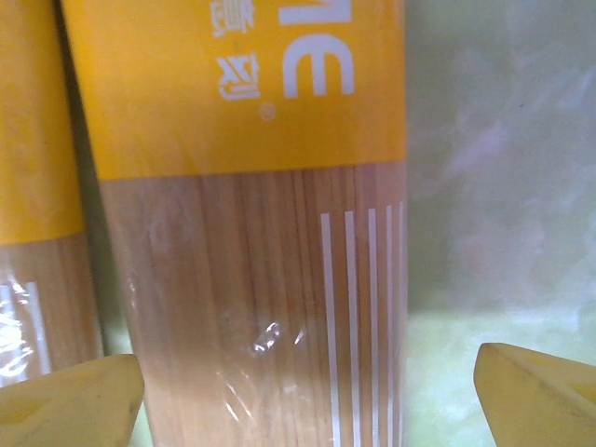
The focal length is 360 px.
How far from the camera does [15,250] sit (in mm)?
90

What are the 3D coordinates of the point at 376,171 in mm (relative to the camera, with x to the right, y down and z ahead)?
(18, -12, 84)

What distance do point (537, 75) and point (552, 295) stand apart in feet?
0.23

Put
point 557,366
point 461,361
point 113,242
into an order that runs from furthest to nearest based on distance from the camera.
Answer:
point 461,361, point 113,242, point 557,366

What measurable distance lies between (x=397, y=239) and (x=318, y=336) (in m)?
0.03

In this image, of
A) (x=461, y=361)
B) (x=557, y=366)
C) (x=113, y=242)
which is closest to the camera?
(x=557, y=366)

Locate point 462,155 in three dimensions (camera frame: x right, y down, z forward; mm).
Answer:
(49, -21, 110)

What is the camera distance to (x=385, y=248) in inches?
3.53

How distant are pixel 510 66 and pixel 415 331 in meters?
0.09

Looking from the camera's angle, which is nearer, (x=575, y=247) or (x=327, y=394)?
(x=327, y=394)

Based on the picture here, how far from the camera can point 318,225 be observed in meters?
0.09

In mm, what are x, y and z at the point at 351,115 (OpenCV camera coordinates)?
(11, -24, 80)

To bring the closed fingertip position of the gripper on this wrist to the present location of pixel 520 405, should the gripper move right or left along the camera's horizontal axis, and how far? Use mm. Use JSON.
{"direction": "right", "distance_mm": 44}

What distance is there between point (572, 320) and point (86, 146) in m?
0.17

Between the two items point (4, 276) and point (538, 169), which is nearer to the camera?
point (4, 276)

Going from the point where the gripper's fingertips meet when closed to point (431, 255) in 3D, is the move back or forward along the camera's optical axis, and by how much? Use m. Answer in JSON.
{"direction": "forward", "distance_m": 0.024}

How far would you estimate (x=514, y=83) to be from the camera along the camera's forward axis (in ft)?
0.35

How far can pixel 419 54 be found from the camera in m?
0.10

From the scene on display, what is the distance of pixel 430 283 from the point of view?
0.391ft

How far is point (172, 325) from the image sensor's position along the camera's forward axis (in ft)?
0.32

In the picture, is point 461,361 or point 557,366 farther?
point 461,361

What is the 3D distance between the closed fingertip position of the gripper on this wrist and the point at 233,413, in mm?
26

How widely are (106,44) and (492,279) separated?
12.9cm

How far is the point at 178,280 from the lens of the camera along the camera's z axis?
9.3 cm

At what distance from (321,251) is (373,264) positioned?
0.01 meters

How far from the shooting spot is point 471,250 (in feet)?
0.38

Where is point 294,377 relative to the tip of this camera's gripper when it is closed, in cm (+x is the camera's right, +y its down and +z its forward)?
(-0.3, 0.3, 0.0)
